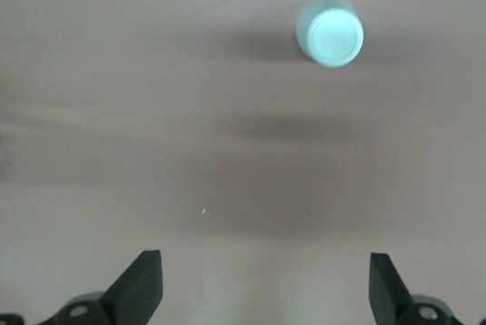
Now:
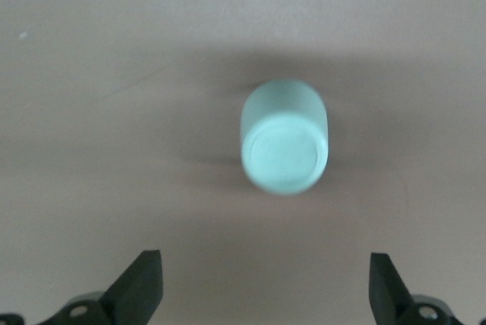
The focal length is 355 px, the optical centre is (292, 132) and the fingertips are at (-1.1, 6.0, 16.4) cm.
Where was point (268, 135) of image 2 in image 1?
[324, 23]
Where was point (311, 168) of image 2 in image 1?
[352, 46]
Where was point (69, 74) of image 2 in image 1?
out of view
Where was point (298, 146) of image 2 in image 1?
[344, 31]
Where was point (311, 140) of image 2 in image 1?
[353, 27]
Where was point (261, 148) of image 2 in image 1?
[319, 32]
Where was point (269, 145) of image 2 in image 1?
[324, 29]
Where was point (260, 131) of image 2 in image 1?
[319, 21]
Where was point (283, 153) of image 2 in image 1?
[334, 36]
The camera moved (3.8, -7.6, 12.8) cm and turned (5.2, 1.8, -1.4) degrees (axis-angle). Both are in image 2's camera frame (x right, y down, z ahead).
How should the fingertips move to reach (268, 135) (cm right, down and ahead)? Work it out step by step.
In image 1: (324, 23)
Lens distortion: small
Without the rotation = (324, 23) rotated by (-5.2, -1.8, 1.4) degrees = (314, 58)
Parallax in y = 58 − 135 = -77 px
Pixels from centre = 58 − 132 = -74 px
Depth = (focal length × move down − pixels from centre × move ahead) ÷ parallax = (355 × (-7.6) − (-74) × 12.8) ÷ (-77) = (-2698 − (-947.2)) ÷ (-77) = -1750.8 ÷ (-77) = 22.7 cm
Right of the camera = (x − centre x) × depth ÷ focal length = (268 − 292) × 22.7 ÷ 355 = -1.5 cm
Down from the camera = (y − centre y) × depth ÷ focal length = (135 − 132) × 22.7 ÷ 355 = 0.2 cm
Offset = (right, down, depth) − fingertips = (-1.5, 0.2, 22.7) − (-1.1, 6.0, 16.4) = (-0.4, -5.8, 6.3) cm
Is that point where the fingertips would close? no
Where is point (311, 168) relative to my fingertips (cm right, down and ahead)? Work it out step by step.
In image 1: (352, 46)
Lens distortion: small
Without the rotation = (352, 46) rotated by (-5.2, -1.8, 1.4) degrees = (341, 81)
Parallax in y = 81 − 168 = -87 px
Pixels from centre = 81 − 132 = -51 px
Depth = (focal length × move down − pixels from centre × move ahead) ÷ parallax = (355 × (-7.6) − (-51) × 12.8) ÷ (-87) = (-2698 − (-652.8)) ÷ (-87) = -2045.2 ÷ (-87) = 23.5 cm
Right of the camera = (x − centre x) × depth ÷ focal length = (311 − 292) × 23.5 ÷ 355 = 1.3 cm
Down from the camera = (y − centre y) × depth ÷ focal length = (168 − 132) × 23.5 ÷ 355 = 2.4 cm
Offset = (right, down, depth) − fingertips = (1.3, 2.4, 23.5) − (-1.1, 6.0, 16.4) = (2.4, -3.6, 7.1) cm
Is that point where the fingertips would close? no
